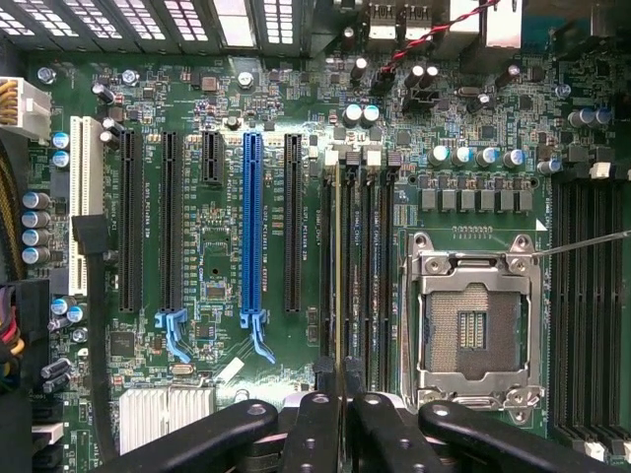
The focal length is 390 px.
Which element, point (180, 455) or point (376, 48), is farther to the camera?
point (376, 48)

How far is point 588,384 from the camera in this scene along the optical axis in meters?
0.208

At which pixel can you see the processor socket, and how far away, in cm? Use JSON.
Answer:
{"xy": [473, 330], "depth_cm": 20.5}

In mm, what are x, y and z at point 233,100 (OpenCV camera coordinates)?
(-42, -73, 201)

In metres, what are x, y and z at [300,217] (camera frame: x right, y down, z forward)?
(-0.007, -0.012, 0.201)

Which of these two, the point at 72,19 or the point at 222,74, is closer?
the point at 72,19

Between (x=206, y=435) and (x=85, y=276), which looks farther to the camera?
(x=85, y=276)

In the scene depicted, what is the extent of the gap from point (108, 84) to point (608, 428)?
12.56 inches

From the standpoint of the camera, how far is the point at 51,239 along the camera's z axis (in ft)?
0.643

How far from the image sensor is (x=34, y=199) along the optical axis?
0.189 m

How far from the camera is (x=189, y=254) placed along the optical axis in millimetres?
200

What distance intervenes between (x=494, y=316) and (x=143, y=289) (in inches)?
7.25

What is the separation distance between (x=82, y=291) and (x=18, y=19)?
12.4cm

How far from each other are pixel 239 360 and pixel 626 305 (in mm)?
213

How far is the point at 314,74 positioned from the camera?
0.203m

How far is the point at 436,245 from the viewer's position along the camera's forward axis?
206 millimetres

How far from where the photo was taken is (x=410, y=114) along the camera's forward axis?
0.205 metres

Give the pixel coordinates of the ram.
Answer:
(337,267)

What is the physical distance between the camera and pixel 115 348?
198 millimetres
